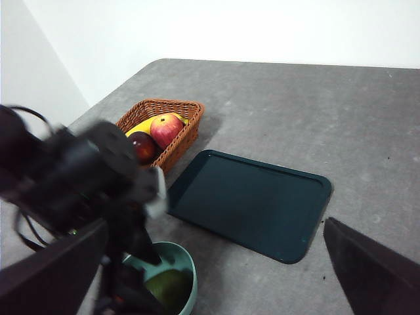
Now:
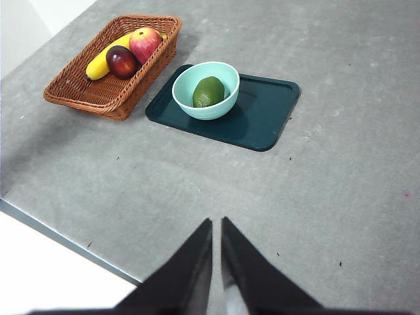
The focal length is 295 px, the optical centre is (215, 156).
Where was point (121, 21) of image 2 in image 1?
[146, 104]
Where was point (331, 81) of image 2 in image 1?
[368, 176]
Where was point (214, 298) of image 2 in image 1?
out of view
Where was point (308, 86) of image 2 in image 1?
[342, 182]
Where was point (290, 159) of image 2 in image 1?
[324, 278]
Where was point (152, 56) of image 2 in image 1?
[171, 144]
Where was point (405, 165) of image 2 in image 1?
out of view
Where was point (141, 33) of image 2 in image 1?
[162, 119]
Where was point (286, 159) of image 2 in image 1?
[319, 277]
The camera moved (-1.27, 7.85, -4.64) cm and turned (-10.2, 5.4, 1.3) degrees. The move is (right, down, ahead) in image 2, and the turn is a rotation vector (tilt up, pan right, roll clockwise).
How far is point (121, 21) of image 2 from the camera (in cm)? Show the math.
In image 1: (146, 104)
Lens distortion: small
With the camera's turn undone = (146, 104) rotated by (10.2, -5.4, -1.3) degrees = (110, 47)
Disparity in y = 47 - 21 = 26 px
Pixels from centre = 47 - 156 = -109 px
Depth = (focal length * move down - pixels from centre * move ahead) / disparity = (295 * 7.85 - (-109) * (-4.64)) / 26 = (2315.75 - 505.76) / 26 = 1809.99 / 26 = 69.6 cm
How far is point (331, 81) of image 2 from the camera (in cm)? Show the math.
In image 1: (368, 176)
Lens distortion: small
With the camera's turn undone = (368, 176) rotated by (10.2, -5.4, -1.3) degrees = (335, 121)
Disparity in y = 121 - 81 = 40 px
Pixels from centre = 121 - 156 = -35 px
Depth = (focal length * move down - pixels from centre * move ahead) / disparity = (295 * 7.85 - (-35) * (-4.64)) / 40 = (2315.75 - 162.4) / 40 = 2153.35 / 40 = 53.8 cm
